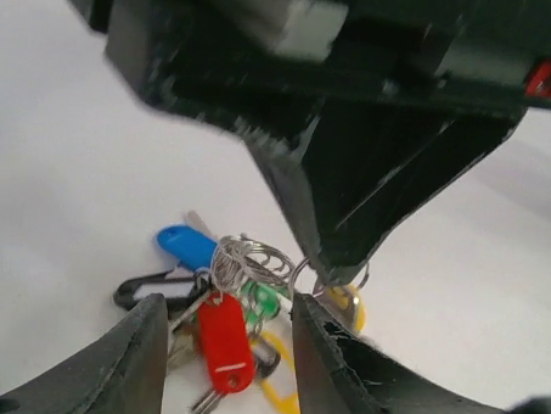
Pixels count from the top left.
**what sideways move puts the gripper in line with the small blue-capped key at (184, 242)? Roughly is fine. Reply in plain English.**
In the left-right direction, the small blue-capped key at (184, 242) is displaced from the claw by 3 cm left.

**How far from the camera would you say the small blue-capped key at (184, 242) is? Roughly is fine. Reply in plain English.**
The small blue-capped key at (184, 242) appears at a camera distance of 29 cm.

